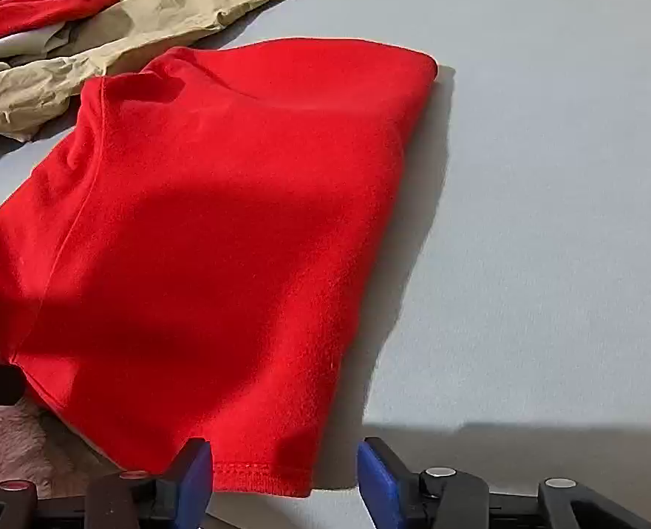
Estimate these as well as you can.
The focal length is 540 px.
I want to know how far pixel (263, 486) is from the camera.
Roughly 18.1 cm.
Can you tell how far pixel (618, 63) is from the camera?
Roughly 31.8 cm.
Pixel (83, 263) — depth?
Roughly 24.6 cm.
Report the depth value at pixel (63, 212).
Roughly 25.8 cm.
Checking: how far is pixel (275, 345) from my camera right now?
Roughly 20.8 cm.
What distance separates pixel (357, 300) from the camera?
Roughly 22.0 cm.
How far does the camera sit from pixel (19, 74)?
Roughly 33.0 cm.
